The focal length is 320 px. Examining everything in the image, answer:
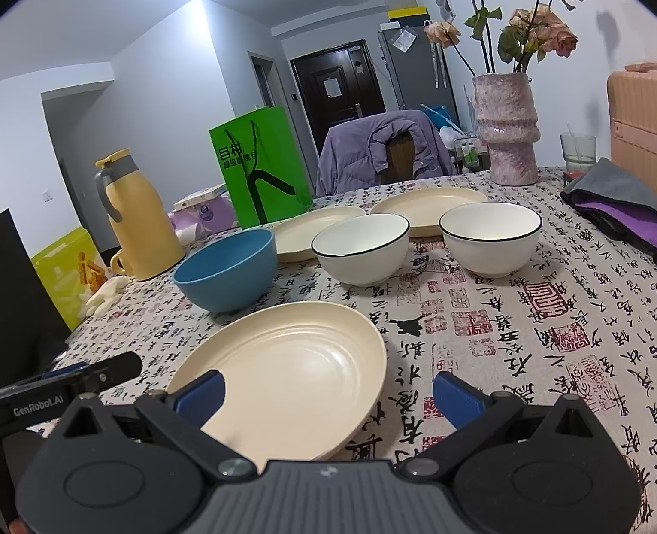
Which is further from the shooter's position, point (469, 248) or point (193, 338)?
point (193, 338)

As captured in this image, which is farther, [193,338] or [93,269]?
[93,269]

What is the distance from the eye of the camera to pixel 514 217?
33.3 cm

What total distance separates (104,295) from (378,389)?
69.7 cm

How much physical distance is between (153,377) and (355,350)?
0.25m

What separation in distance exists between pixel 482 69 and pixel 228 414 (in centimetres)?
215.1

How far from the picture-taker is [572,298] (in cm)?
24.5

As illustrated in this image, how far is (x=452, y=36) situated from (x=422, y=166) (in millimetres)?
732

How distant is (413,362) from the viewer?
0.25 meters

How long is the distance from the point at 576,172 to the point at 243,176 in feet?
2.47

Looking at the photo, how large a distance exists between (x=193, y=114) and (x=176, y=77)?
19.43 inches

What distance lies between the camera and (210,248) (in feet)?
1.55

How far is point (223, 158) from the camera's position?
2.399ft

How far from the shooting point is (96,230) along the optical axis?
3695 mm

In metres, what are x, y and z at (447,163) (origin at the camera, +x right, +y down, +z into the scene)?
(0.510, -0.456, 1.263)

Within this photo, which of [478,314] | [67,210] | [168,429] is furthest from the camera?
[67,210]

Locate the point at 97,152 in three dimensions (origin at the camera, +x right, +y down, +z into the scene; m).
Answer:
(-2.951, -1.565, 3.118)

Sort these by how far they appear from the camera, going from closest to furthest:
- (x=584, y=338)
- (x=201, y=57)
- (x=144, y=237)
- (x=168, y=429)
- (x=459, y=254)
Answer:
(x=168, y=429), (x=584, y=338), (x=459, y=254), (x=144, y=237), (x=201, y=57)

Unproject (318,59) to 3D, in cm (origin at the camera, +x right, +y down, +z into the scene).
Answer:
(-16.5, -331.3, 429.3)

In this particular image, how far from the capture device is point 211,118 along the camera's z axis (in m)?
2.77

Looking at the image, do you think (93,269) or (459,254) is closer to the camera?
(459,254)

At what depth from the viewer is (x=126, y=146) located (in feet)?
9.94

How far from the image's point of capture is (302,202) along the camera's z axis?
0.77 metres
